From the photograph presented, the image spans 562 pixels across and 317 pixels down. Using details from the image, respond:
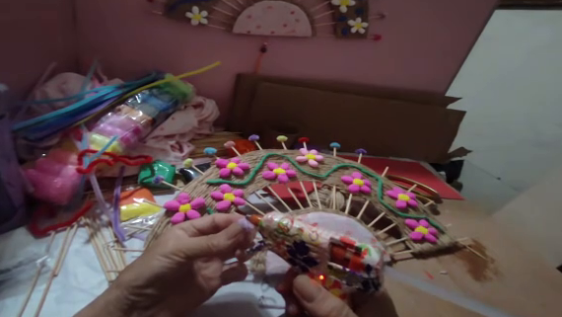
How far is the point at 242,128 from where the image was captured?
2.094 ft

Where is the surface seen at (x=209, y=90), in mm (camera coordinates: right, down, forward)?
(-147, -183, 594)

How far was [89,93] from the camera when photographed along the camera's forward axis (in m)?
0.42

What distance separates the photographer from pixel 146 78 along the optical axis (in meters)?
0.51

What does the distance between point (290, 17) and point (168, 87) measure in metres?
0.28

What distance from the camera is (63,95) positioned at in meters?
0.40

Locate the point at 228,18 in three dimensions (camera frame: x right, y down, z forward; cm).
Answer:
(-9.3, -33.3, 49.5)

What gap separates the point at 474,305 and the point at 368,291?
5.5 cm

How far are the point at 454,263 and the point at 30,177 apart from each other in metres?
0.54

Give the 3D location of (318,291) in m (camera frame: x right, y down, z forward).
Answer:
(0.022, 0.110, 0.226)

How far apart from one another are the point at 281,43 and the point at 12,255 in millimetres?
547

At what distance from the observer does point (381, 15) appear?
54.8 centimetres

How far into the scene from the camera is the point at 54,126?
351mm

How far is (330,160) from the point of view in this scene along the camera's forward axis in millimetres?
484

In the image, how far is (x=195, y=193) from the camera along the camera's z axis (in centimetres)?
37.9

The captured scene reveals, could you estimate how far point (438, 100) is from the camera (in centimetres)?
68.0

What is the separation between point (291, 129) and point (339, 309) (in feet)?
1.45

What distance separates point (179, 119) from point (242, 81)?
171mm
